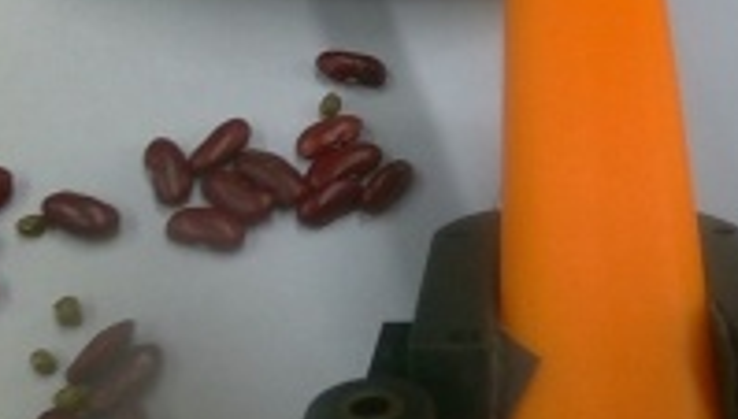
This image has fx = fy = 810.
What depth does the camera see the point at (339, 72) at, in cm? No need to be exact.
Approximately 19 centimetres
Which one's nearer, the point at (165, 176) or the point at (343, 27)?
The point at (165, 176)
Roughly how far is the point at (279, 335) from the point at (339, 72) in the actual scene, in cm? No need to be exact.
Approximately 6 centimetres
What depth would a depth sensor at the camera report for the point at (265, 194), in cm? No need to be exact.
Approximately 17 centimetres
Under 30 centimetres from the camera, the point at (279, 335)? Yes or no?
Yes
